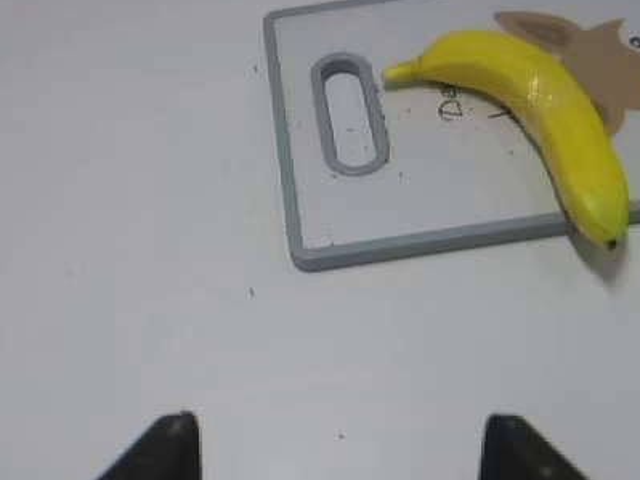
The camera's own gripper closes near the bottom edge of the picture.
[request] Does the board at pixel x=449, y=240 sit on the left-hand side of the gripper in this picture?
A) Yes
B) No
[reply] B
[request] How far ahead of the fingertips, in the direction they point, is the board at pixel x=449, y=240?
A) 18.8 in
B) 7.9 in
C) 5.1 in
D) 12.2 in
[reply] D
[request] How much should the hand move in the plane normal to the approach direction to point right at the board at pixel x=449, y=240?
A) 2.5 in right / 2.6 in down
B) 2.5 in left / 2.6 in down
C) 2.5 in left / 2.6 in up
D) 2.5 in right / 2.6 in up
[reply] A
